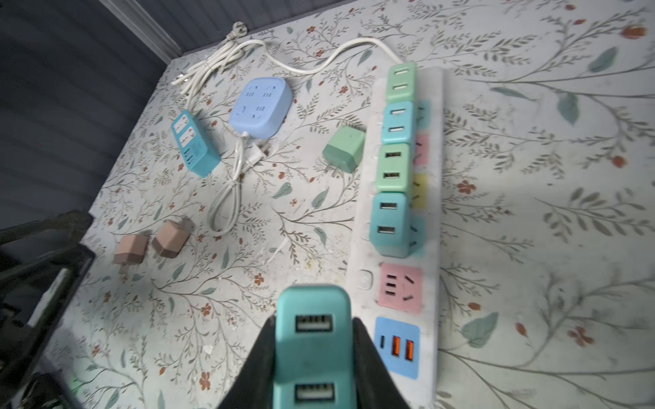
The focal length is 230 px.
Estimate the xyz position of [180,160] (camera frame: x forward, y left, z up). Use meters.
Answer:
(0.467, 0.273, 0.073)

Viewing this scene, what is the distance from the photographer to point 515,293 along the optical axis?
18.5 centimetres

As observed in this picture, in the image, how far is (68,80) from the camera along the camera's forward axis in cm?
53.5

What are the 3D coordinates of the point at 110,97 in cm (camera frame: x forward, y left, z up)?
(60.7, 54.2, 25.3)

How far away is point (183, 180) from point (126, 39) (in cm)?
49.8

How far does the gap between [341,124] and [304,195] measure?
10.9 cm

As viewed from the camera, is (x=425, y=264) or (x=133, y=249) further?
(x=133, y=249)

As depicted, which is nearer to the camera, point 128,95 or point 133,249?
point 133,249

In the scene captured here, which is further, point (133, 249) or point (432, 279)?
point (133, 249)

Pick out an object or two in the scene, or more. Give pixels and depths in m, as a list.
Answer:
- free pink socket (400, 288): 0.194 m
- teal plug (311, 339): 0.075 m
- white power strip (434, 141): 0.227 m

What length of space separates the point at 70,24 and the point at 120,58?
10.1 centimetres

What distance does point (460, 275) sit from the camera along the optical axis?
20.4cm

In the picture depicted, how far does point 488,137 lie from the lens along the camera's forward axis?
236 millimetres

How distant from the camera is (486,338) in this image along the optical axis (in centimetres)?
18.3

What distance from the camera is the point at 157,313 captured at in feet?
1.13

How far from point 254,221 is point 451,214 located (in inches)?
9.60

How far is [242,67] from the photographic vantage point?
0.50 metres

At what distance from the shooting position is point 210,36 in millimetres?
636
